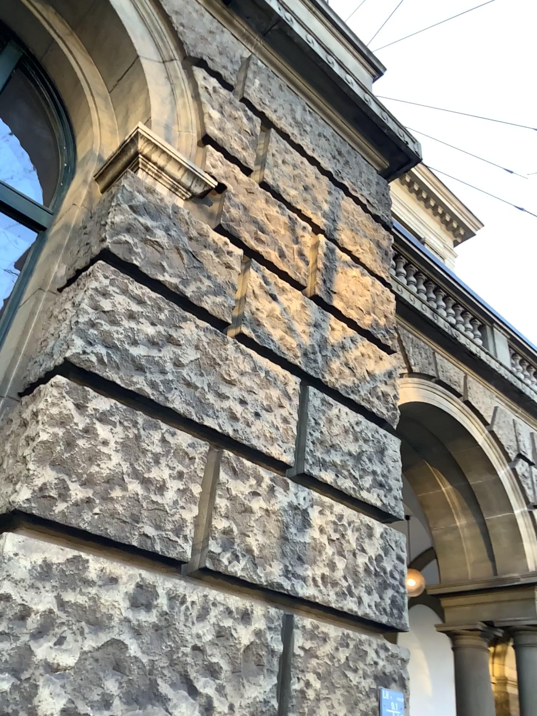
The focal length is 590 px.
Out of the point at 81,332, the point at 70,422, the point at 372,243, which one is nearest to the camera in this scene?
the point at 70,422

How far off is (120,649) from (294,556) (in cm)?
83

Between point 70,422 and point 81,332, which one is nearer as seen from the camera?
point 70,422

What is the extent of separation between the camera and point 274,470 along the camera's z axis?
245 centimetres

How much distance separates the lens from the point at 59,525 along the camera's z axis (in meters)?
1.78

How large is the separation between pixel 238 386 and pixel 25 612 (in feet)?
3.88

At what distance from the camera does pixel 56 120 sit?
3.22m

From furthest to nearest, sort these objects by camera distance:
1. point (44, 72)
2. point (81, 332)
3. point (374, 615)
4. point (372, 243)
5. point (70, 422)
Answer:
point (372, 243), point (44, 72), point (374, 615), point (81, 332), point (70, 422)

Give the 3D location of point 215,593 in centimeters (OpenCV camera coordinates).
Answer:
(-18, 82, 202)

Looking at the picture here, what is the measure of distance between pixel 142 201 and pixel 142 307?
521mm

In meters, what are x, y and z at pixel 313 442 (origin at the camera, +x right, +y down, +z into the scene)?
(0.21, 0.41, 2.69)

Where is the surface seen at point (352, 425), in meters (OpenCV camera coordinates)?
(0.42, 0.37, 2.94)

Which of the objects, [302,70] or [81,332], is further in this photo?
[302,70]

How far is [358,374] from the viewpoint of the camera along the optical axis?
124 inches

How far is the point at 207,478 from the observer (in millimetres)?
2203

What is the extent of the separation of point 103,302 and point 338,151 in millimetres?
2413

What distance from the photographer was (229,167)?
120 inches

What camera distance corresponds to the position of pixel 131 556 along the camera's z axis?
6.22 feet

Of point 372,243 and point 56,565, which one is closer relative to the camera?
point 56,565

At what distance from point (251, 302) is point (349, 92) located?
2137 millimetres

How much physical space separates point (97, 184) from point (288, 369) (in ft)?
4.03

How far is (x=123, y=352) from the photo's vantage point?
7.00 ft

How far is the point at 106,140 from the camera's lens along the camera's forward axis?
9.86ft
